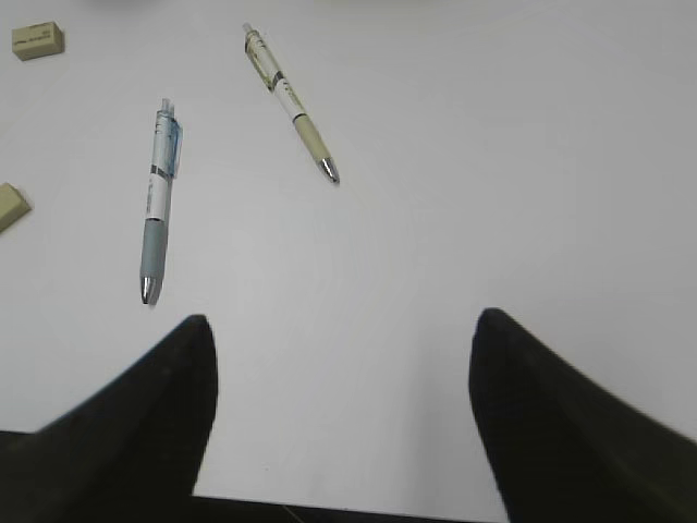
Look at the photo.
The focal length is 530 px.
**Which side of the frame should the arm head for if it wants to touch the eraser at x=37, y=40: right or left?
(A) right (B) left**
B

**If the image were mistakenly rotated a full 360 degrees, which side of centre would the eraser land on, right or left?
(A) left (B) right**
A

